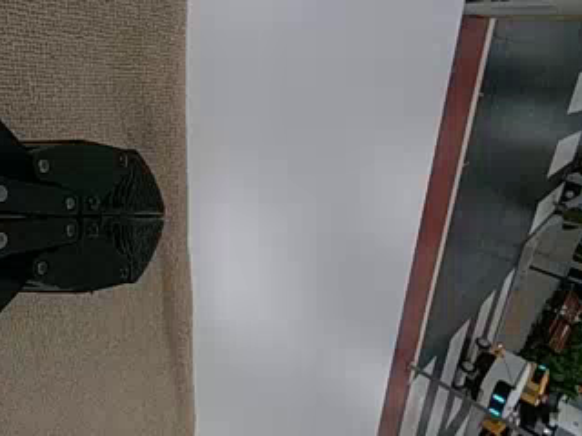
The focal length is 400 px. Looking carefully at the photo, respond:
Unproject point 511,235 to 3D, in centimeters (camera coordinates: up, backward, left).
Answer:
(-21.7, -487.6, -276.3)

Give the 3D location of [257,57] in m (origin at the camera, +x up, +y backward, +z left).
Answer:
(0.110, -0.268, 0.023)

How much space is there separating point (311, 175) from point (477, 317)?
16.976ft

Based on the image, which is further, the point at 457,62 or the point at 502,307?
the point at 502,307

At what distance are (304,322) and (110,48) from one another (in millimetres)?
313

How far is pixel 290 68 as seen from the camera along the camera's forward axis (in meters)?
0.293

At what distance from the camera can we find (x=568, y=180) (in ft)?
22.654

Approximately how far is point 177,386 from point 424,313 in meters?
3.336

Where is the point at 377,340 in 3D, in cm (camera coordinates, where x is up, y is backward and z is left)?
(-18.2, -58.2, -12.8)

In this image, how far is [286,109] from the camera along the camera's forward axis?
0.303 m

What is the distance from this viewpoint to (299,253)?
373 millimetres

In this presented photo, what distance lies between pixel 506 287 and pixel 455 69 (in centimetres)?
421.1

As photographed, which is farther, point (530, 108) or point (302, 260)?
point (530, 108)

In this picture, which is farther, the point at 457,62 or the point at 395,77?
the point at 457,62

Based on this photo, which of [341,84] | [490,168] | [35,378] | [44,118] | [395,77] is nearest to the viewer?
[44,118]

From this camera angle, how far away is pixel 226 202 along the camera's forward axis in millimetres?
288

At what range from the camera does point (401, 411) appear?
3.750m

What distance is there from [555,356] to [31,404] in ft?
36.255

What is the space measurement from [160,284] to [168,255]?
2.2 cm

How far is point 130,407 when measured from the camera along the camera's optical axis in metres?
0.281

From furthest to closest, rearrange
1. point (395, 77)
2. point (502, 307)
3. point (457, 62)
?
point (502, 307)
point (457, 62)
point (395, 77)

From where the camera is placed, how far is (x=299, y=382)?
0.452 m

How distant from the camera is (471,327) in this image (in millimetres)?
4767
